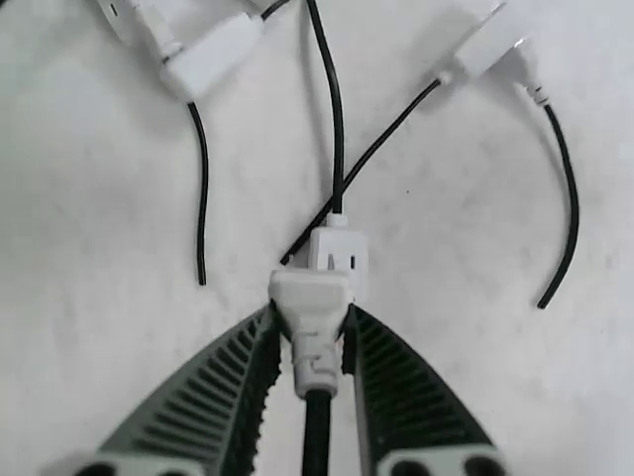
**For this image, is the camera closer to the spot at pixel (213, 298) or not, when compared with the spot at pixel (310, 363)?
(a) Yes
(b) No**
b

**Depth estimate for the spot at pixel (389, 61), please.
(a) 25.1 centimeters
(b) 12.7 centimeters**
a

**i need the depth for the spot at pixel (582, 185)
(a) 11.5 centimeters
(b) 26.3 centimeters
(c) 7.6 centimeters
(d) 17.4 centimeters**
b

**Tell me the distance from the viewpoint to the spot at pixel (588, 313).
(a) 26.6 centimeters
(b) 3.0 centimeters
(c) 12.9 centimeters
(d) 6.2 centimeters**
a

